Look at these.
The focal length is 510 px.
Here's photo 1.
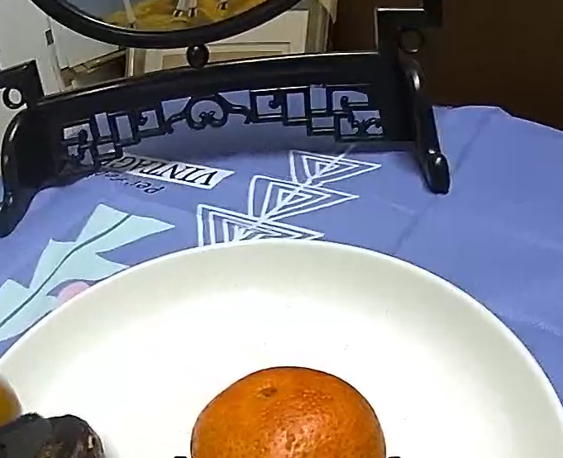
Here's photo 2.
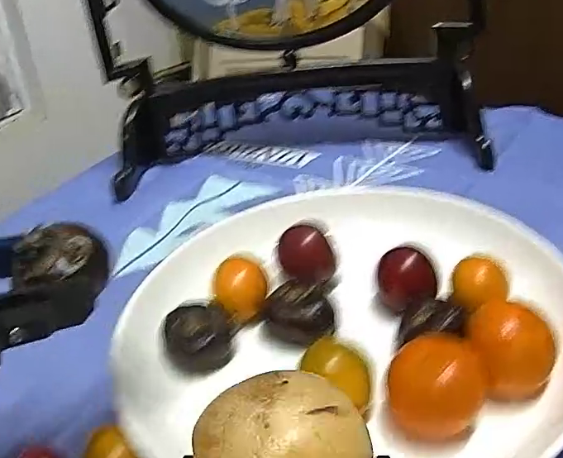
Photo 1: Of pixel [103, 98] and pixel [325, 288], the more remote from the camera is pixel [103, 98].
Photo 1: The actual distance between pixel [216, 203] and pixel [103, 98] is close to 15.3 centimetres.
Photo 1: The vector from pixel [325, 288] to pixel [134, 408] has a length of 11.1 centimetres.
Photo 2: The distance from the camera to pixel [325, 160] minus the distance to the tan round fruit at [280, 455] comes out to 42.7 centimetres.
